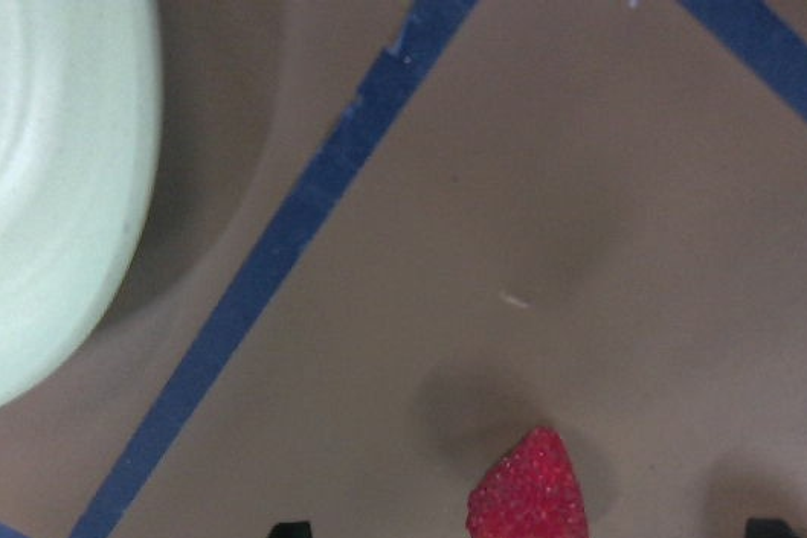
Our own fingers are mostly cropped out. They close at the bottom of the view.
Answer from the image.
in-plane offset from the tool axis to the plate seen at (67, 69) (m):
left: 0.089 and up: 0.098
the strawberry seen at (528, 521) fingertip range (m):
0.009
